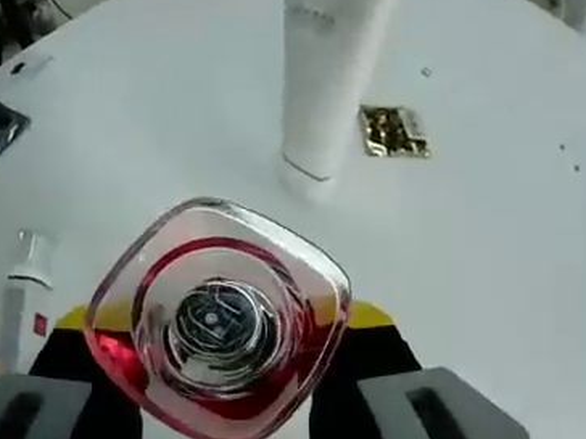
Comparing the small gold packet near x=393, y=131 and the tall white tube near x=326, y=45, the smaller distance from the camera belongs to the tall white tube.
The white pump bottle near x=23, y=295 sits 16.7 cm from the camera.
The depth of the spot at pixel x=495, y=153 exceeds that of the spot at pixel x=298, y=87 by 12.7 cm.
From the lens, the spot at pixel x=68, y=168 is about 24.9 cm away.
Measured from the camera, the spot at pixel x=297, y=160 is 22.5 cm away.
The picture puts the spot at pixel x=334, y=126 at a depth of 18.2 cm.
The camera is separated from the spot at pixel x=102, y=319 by 7.4 cm.
